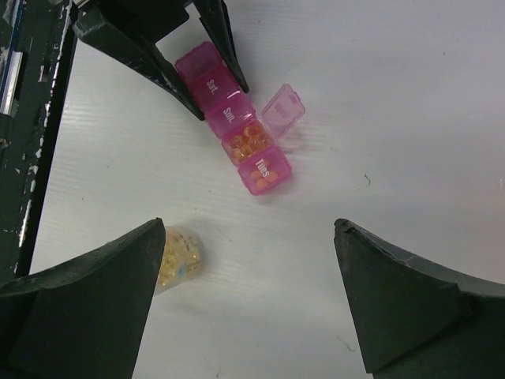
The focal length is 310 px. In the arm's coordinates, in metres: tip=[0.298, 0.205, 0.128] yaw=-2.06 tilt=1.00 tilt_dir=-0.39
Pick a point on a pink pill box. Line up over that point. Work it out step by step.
Pink pill box: at (248, 137)
Spot straight below the gripper: (269, 224)
Gap right in the image ≈ -0.017 m
Gap up in the image ≈ 0.072 m
Image right, in the arm's axes = (cos(yaw), sin(yaw)) = (cos(-2.06), sin(-2.06)) = (-0.470, -0.883)
Image up, in the arm's axes = (-sin(yaw), cos(yaw)) = (0.883, -0.470)
Move = gap right × image right + gap up × image up = -0.017 × (-0.470, -0.883) + 0.072 × (0.883, -0.470) = (0.072, -0.019) m
New position = tip + move = (0.298, 0.205) + (0.072, -0.019) = (0.370, 0.186) m
Length of the move = √(0.072² + (-0.019)²) = 0.074 m
Lined up before moving (within 0.02 m)? 0.074 ≥ 0.02, so no
